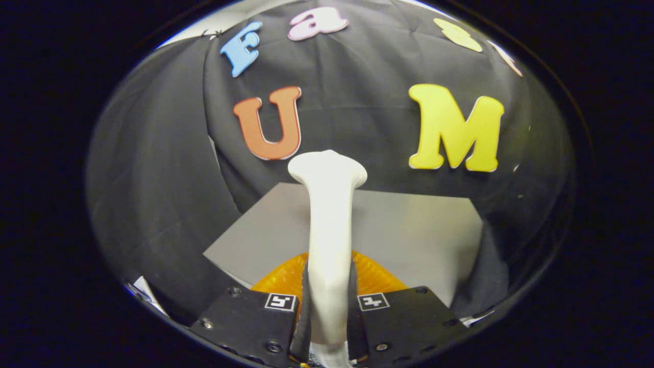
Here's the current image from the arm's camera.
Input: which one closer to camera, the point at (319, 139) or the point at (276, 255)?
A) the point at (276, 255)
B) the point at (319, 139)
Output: A) the point at (276, 255)
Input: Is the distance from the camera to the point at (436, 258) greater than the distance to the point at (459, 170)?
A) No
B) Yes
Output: A) No
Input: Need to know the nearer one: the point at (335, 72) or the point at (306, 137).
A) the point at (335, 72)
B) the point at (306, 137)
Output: A) the point at (335, 72)
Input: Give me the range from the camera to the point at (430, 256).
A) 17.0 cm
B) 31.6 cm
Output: A) 17.0 cm
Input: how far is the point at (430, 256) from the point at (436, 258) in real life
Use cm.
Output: 0.9 cm.
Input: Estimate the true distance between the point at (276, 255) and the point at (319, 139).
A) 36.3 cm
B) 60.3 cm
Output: A) 36.3 cm
